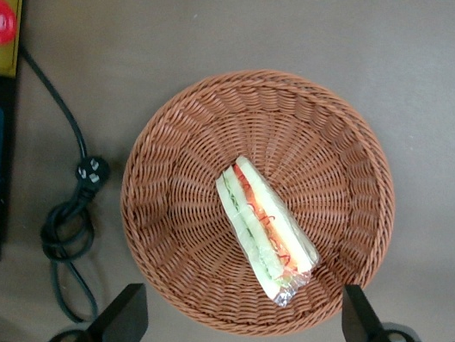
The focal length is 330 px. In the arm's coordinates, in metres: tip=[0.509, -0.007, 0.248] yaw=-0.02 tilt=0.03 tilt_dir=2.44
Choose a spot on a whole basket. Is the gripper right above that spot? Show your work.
Whole basket: at (305, 139)
Going straight down, the gripper lands at: (263, 211)
Error right in the image ≈ 0.047 m
Error up in the image ≈ 0.069 m
Image right, in the arm's axes = (cos(yaw), sin(yaw)) = (cos(-0.02), sin(-0.02)) = (1.000, -0.020)
Image up, in the arm's axes = (-sin(yaw), cos(yaw)) = (0.020, 1.000)
Move = error right · image right + error up · image up = 0.047 · (1.000, -0.020) + 0.069 · (0.020, 1.000) = (0.048, 0.068) m
Goal = tip + move = (0.509, -0.007) + (0.048, 0.068) = (0.557, 0.061) m
Length of the move = √(0.048² + 0.068²) = 0.083 m
Lined up (within 0.02 m)? 0.083 ≥ 0.02, so no
